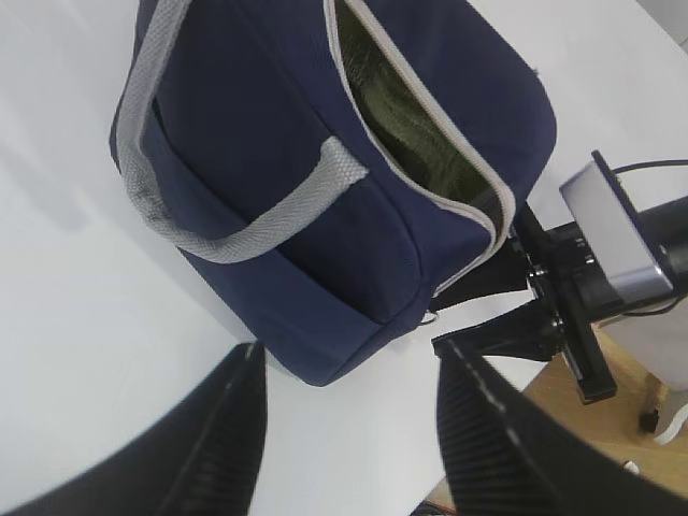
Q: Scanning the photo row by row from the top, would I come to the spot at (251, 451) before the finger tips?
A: no
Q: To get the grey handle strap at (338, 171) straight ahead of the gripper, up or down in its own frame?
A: up
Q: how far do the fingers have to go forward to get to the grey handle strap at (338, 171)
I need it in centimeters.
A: 8.7
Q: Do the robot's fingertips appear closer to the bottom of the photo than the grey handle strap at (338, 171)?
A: yes
